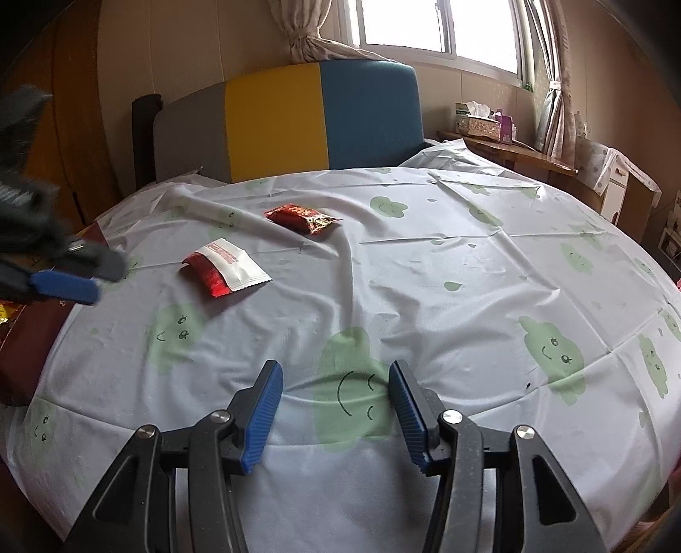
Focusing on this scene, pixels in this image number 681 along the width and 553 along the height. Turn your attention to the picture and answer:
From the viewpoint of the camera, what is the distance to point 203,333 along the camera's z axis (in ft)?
0.486

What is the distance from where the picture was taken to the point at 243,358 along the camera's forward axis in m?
0.132

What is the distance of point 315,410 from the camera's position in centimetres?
10.7

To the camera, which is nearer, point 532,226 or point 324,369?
point 324,369

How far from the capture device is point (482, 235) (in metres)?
0.228

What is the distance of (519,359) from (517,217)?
0.240m

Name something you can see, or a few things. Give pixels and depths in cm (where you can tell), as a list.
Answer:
- chair (297, 119): 78.2 cm
- wooden shelf (510, 149)
- tissue box (474, 120): 80.2 cm
- window (434, 25)

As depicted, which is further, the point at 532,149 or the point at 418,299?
the point at 532,149

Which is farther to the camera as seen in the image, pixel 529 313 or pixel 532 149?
pixel 532 149

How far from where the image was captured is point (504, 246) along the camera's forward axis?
211mm

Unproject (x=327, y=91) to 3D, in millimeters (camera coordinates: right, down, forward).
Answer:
(-30, -747, 734)

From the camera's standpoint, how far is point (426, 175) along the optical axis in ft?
1.265

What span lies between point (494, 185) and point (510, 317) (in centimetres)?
34.6

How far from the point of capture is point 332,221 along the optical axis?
0.245m

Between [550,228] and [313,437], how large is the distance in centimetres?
35.5

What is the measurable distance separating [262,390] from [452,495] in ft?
0.240

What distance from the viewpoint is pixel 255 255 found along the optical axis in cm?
21.8

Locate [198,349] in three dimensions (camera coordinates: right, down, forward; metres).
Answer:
(-0.081, 0.031, 0.138)
